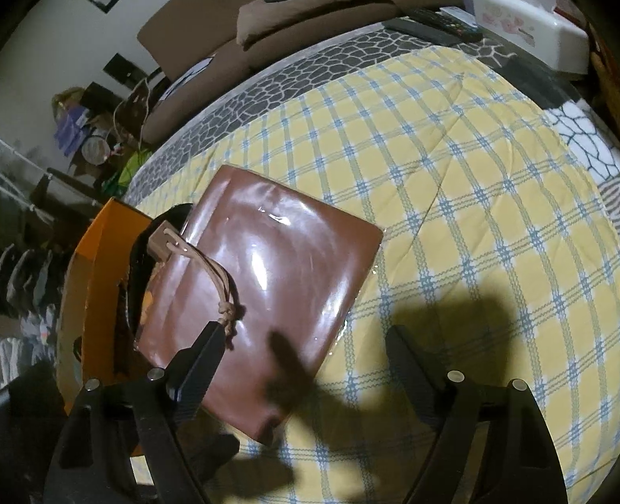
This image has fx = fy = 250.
**Check whether the camera can see a yellow checked cloth.**
Yep.

**Point x=396, y=70 and point x=192, y=137: distance, in inches? A rough figure will do. Just the number.**
15

